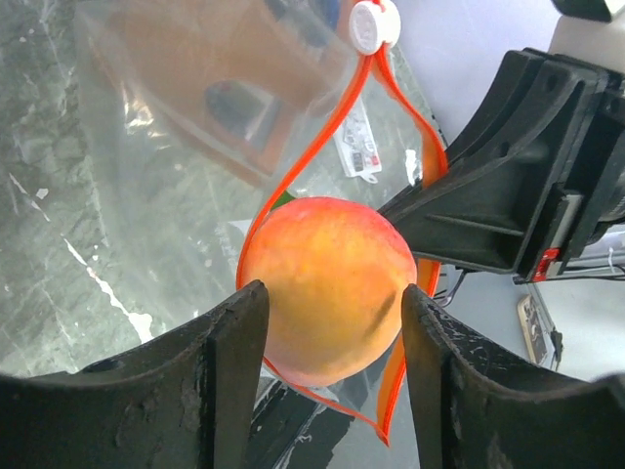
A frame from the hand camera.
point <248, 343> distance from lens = 12cm
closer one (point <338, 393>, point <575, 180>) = Point <575, 180>
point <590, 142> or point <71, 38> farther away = Point <71, 38>
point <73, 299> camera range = 33cm
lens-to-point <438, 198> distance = 20cm
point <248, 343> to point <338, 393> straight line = 39cm
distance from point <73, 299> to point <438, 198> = 28cm
